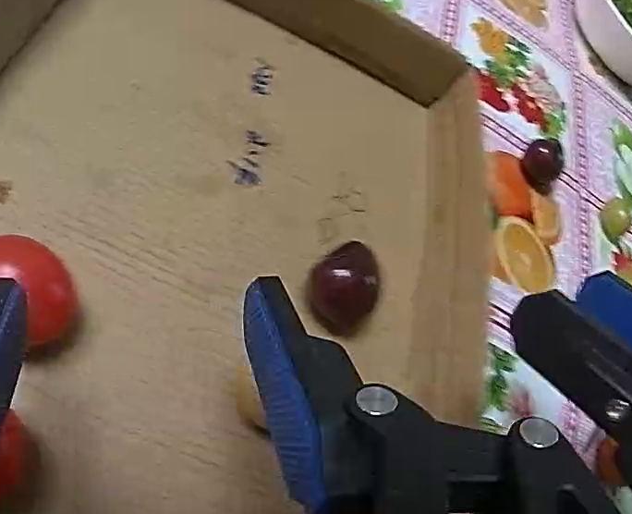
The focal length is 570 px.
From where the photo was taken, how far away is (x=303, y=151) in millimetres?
242

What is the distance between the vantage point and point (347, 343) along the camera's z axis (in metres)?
0.21

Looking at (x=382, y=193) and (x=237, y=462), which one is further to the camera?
(x=382, y=193)

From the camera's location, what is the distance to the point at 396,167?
26.8cm

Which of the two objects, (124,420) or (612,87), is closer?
(124,420)

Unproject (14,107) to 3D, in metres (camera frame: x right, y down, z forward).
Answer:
(-0.111, -0.054, 0.184)

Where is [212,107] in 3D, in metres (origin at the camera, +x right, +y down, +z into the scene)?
(-0.042, -0.062, 0.228)

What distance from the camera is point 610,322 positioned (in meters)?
0.17

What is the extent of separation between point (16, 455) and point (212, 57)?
0.606 feet

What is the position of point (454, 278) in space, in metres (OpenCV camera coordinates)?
(0.057, 0.010, 0.229)

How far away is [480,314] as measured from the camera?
0.21 metres

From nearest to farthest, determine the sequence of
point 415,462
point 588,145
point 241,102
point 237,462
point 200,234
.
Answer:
point 415,462
point 237,462
point 200,234
point 241,102
point 588,145

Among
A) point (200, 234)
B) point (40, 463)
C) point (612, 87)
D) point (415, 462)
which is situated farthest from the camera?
point (612, 87)

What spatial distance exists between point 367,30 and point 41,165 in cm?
17.3

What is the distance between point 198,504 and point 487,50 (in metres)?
0.33

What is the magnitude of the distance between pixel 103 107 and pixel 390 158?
0.444 feet

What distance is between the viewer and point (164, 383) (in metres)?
0.17

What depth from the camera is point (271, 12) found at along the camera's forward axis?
0.875 feet

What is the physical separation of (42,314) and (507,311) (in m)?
0.21

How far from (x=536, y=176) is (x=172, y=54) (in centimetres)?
21.5

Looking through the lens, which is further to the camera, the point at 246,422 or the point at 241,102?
the point at 241,102

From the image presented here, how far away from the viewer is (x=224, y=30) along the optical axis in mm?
251

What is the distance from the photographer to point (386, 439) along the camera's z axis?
0.08 m
